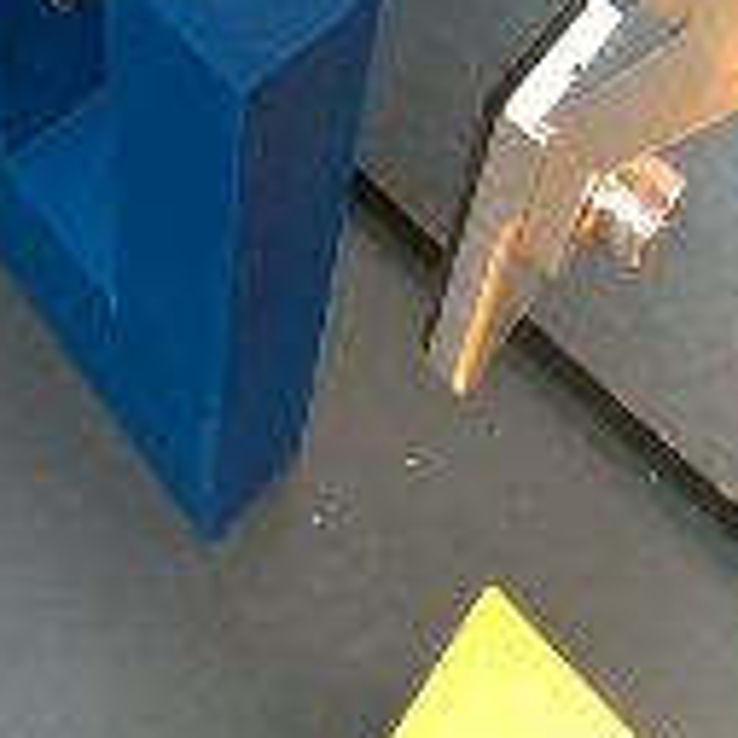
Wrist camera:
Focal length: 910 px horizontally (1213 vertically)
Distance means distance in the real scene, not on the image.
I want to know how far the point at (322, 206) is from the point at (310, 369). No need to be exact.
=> 4 cm
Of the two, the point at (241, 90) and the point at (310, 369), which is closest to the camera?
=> the point at (241, 90)
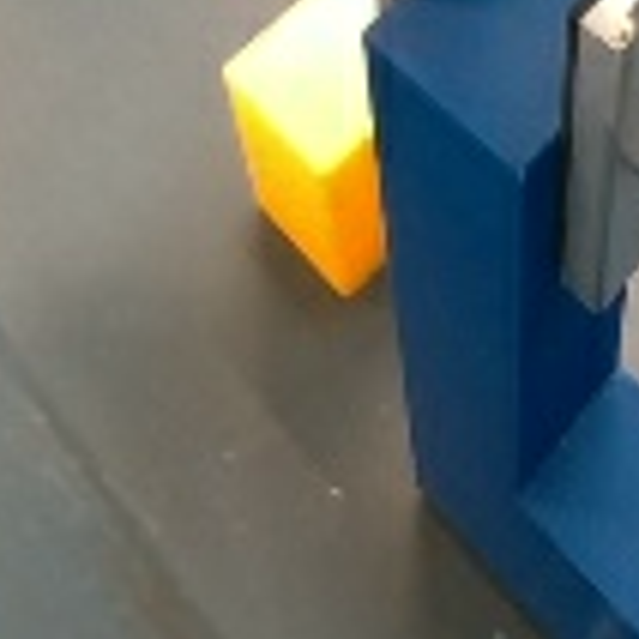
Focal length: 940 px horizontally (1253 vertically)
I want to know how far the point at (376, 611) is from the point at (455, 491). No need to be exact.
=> 3 cm
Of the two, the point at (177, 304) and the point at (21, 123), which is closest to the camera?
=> the point at (177, 304)
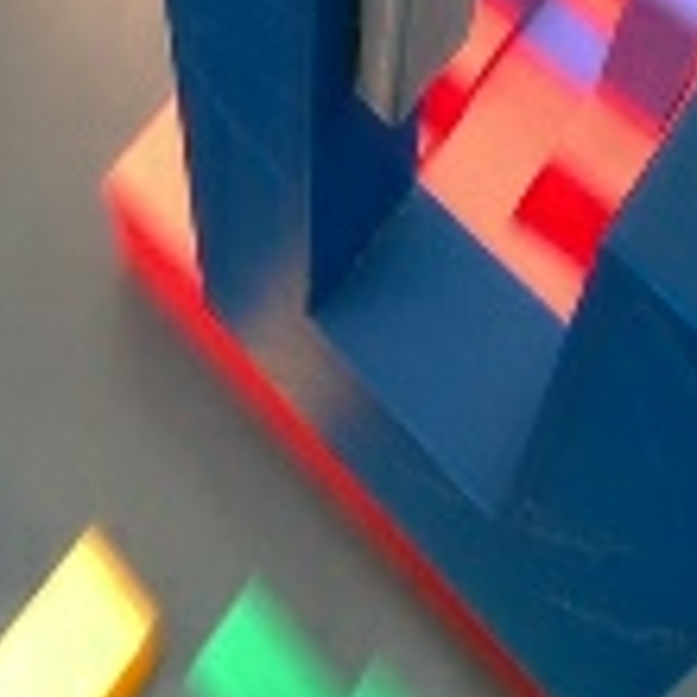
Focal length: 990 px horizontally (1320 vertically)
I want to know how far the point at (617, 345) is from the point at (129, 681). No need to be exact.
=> 29 cm
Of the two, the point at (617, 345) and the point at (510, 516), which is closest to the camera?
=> the point at (617, 345)
